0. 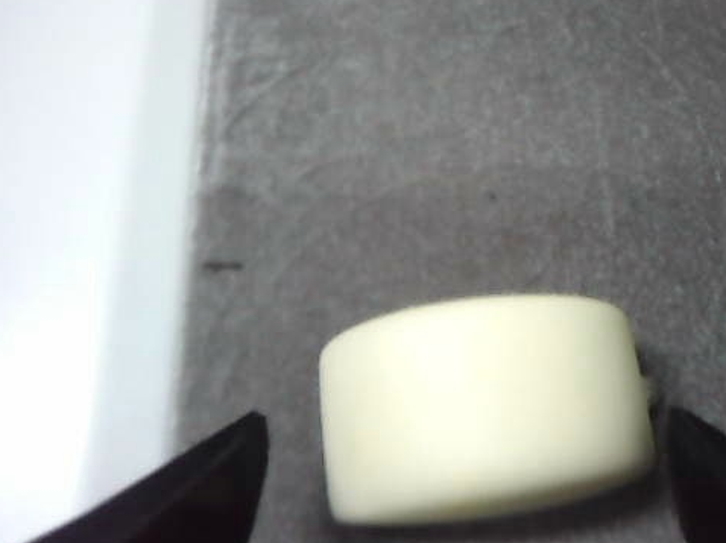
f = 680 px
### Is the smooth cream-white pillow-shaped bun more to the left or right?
Right

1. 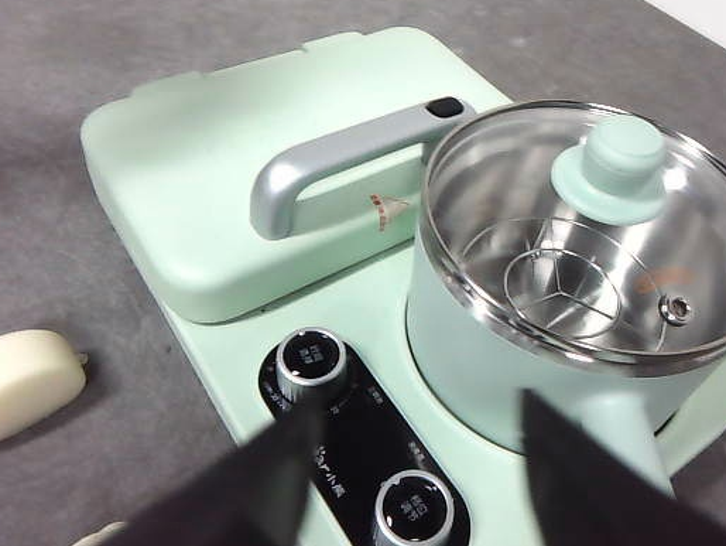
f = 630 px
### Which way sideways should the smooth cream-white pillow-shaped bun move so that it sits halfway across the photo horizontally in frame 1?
Right

